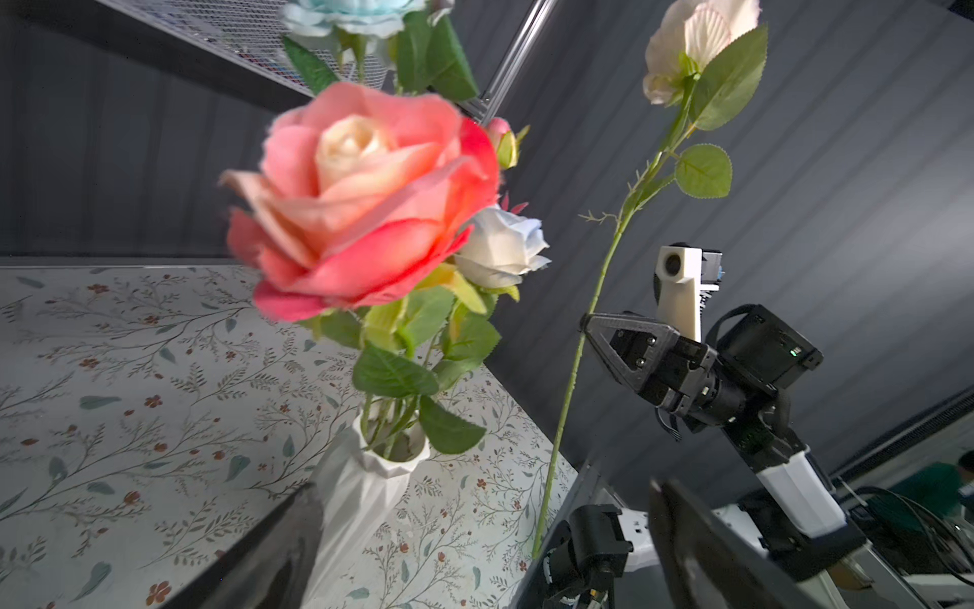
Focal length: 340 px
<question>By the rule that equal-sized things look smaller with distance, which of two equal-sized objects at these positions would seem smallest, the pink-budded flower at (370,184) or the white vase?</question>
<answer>The white vase</answer>
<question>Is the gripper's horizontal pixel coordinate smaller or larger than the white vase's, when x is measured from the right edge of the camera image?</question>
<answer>Smaller</answer>
